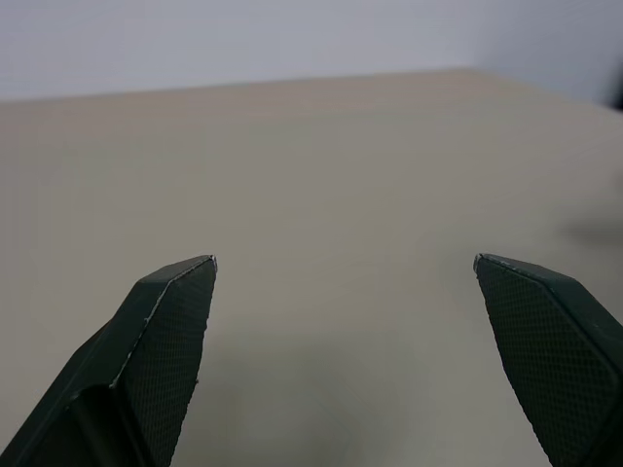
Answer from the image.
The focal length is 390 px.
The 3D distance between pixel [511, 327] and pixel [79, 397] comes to 84 millimeters.
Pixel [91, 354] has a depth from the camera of 61 millimeters.
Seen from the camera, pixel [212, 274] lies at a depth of 101 millimeters.
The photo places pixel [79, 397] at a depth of 55 millimeters.
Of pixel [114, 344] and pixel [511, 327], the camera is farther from pixel [511, 327].
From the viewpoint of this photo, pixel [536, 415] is 75 millimeters away.
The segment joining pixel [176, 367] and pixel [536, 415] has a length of 72 millimeters.
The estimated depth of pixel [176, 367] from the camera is 75 millimeters.
